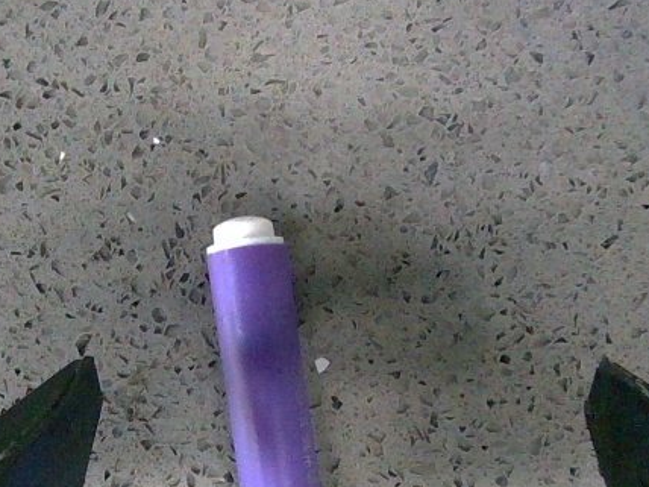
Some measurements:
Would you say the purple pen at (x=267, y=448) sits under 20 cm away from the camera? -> Yes.
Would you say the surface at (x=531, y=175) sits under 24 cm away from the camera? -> Yes.
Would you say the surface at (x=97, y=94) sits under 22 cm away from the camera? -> Yes.
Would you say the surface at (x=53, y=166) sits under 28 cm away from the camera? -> Yes.
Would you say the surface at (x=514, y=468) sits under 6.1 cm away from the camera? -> No.
